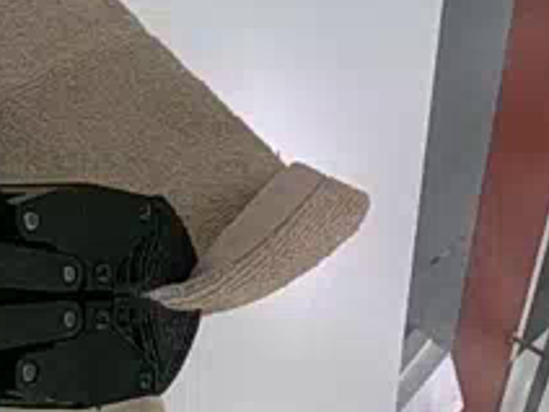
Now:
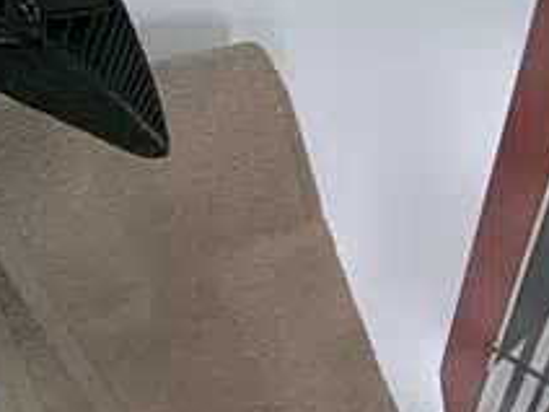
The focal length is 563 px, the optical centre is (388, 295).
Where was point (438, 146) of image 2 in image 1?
[346, 112]
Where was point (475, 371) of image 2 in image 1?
[496, 362]
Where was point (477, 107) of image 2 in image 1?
[390, 71]
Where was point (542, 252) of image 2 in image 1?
out of view
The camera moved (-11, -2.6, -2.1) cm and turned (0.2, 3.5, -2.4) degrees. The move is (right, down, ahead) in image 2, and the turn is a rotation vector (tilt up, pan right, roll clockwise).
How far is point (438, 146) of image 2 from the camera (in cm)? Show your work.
Match in image 1: (346, 112)
Lens distortion: small
With the camera's turn undone = (346, 112) rotated by (-0.2, -3.5, 2.4) degrees = (319, 111)
Parallax in x = 319 - 438 = -119 px
Pixels from centre = 319 - 388 = -69 px
Depth = (focal length * move right - pixels from centre * move ahead) / parallax = (563 * (-11) - (-69) * (-2.1)) / (-119) = (-6193 - 144.9) / (-119) = -6337.9 / (-119) = 53.3 cm
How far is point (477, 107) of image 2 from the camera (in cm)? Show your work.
Match in image 1: (390, 71)
Lens distortion: small
With the camera's turn undone = (390, 71) rotated by (-0.2, -3.5, 2.4) degrees = (365, 73)
Parallax in x = 365 - 477 = -112 px
Pixels from centre = 365 - 388 = -23 px
Depth = (focal length * move right - pixels from centre * move ahead) / parallax = (563 * (-11) - (-23) * (-2.1)) / (-112) = (-6193 - 48.3) / (-112) = -6241.3 / (-112) = 55.7 cm
